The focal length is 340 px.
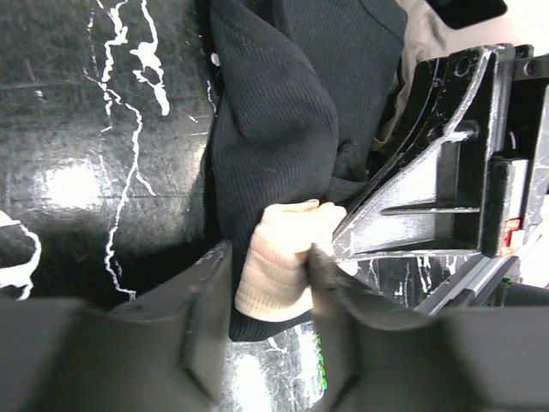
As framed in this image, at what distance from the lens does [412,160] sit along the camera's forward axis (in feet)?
0.544

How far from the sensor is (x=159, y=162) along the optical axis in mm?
130

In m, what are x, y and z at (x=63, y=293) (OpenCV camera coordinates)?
(-0.071, 0.028, 0.110)

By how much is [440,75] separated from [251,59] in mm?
100

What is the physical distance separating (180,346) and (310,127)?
110 millimetres

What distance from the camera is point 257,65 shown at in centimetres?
13.7

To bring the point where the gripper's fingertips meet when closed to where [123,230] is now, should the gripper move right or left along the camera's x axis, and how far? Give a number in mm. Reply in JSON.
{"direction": "left", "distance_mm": 54}

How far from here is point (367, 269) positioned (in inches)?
9.21

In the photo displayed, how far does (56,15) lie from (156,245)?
83 mm

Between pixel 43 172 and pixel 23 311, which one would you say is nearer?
pixel 23 311

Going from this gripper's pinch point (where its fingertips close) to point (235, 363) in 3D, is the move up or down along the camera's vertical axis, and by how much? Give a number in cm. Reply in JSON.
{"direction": "down", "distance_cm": 5.5}

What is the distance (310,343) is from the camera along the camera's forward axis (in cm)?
19.7

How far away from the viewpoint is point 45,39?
10.3 centimetres

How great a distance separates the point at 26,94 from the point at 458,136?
0.173 m

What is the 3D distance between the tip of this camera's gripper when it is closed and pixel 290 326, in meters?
0.043

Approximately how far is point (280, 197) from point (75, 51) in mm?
87

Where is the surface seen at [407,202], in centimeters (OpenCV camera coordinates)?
(6.9, -0.3, 17.4)

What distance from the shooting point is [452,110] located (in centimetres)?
15.7

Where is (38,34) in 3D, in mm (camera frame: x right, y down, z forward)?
(-73, -54, 102)

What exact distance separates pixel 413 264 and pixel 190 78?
23.3 centimetres

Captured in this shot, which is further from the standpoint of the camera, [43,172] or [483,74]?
[483,74]

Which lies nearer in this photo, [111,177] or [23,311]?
[23,311]

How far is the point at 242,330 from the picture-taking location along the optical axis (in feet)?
0.476

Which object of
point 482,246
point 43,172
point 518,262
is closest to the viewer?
point 43,172

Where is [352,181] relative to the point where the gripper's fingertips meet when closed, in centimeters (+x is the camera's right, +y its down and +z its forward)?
(4.3, -3.4, 3.1)

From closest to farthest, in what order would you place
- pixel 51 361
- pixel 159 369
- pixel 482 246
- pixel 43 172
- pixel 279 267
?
pixel 51 361 → pixel 159 369 → pixel 43 172 → pixel 279 267 → pixel 482 246

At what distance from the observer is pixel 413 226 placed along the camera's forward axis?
17.9 cm
